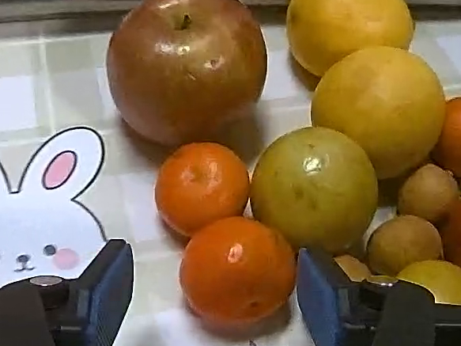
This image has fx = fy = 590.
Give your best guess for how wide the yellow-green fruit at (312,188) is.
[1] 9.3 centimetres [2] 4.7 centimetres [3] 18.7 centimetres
[2]

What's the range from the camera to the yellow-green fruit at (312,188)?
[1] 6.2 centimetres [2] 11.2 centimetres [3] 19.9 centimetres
[3]

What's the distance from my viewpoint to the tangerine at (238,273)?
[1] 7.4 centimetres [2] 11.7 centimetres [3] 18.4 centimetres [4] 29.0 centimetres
[3]

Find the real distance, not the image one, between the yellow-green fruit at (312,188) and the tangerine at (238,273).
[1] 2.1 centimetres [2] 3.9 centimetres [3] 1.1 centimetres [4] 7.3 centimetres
[2]

